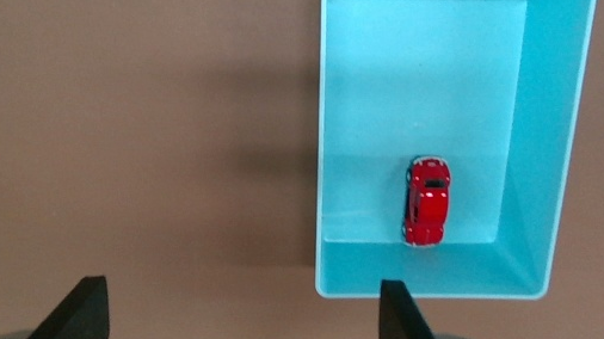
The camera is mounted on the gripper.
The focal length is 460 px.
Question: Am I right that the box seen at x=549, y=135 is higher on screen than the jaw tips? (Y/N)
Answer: Y

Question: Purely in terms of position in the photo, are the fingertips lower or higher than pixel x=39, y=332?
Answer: higher

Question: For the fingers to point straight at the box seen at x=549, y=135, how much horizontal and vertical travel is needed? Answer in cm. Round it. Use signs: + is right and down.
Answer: (29, -1)

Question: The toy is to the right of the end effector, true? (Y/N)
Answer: Y

